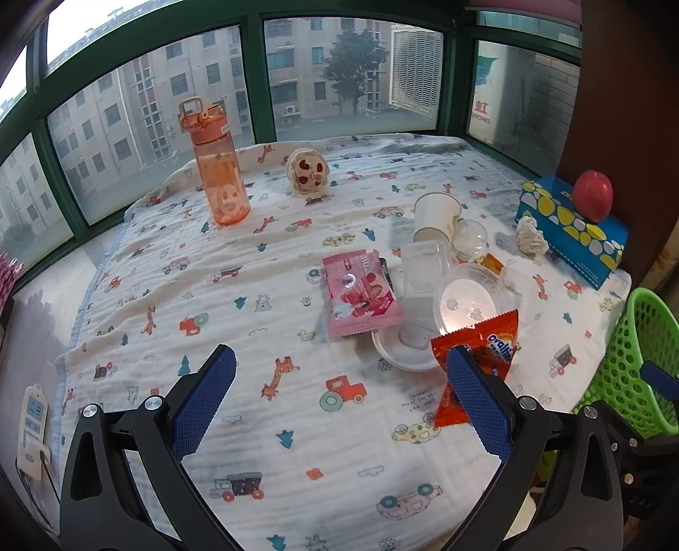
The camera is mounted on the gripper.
Hey, which is nearer the camera, the point at (255,98) or the point at (394,402)?
Options: the point at (255,98) | the point at (394,402)
the point at (394,402)
Tell me if the point at (526,389) is beyond 40 cm from the camera.
Options: Yes | No
No
the depth at the point at (329,466)?
Options: 38 cm | 9 cm | 4 cm | 18 cm
18 cm
